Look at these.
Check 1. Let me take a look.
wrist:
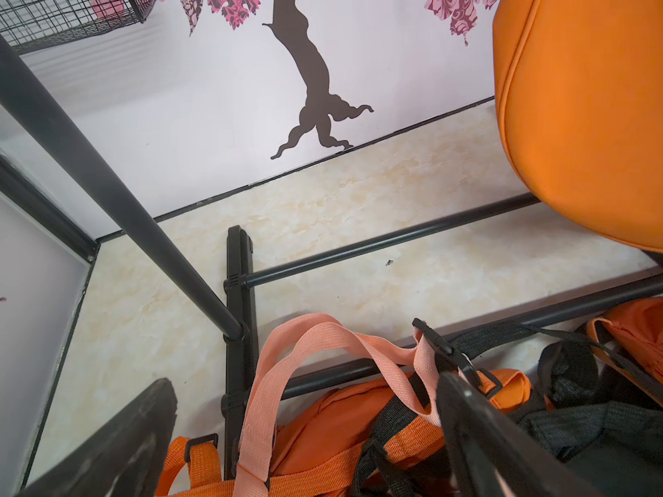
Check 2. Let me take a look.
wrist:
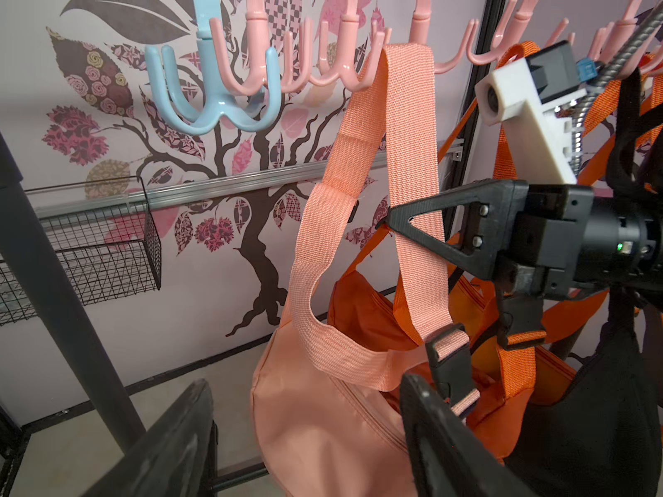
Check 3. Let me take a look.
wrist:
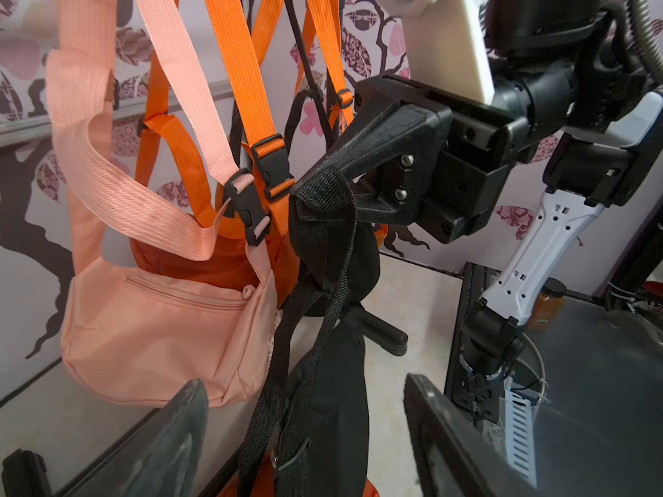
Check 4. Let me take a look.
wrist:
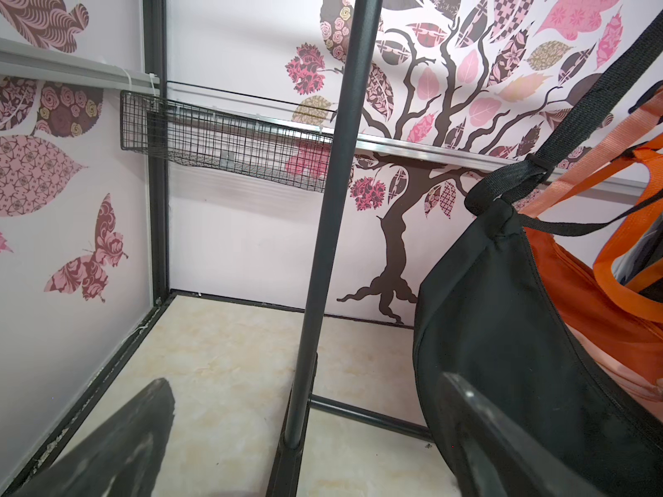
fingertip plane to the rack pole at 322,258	18 centimeters.
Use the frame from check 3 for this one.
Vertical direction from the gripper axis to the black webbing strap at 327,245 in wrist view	Up.
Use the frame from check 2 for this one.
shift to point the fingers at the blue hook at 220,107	Left: 5 centimeters and up: 8 centimeters.
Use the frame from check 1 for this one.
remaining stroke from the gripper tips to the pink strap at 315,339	16 centimeters.
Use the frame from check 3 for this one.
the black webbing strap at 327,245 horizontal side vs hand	Right.
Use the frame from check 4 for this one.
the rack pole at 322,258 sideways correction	Right: 2 centimeters.
